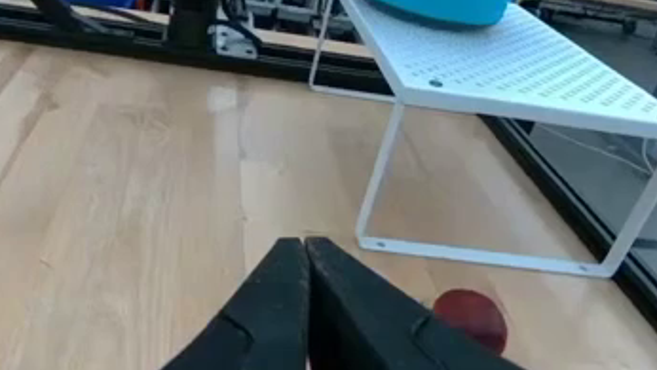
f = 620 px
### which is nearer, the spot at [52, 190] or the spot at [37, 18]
spot at [52, 190]

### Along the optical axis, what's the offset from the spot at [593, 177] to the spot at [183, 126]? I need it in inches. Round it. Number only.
-88

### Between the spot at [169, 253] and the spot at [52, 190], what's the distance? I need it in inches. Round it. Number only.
4

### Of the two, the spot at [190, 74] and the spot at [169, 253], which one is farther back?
spot at [190, 74]

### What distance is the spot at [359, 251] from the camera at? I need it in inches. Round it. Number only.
19

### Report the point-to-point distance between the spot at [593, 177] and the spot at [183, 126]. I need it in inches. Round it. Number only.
101

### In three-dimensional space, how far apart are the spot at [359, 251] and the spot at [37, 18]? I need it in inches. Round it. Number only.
19

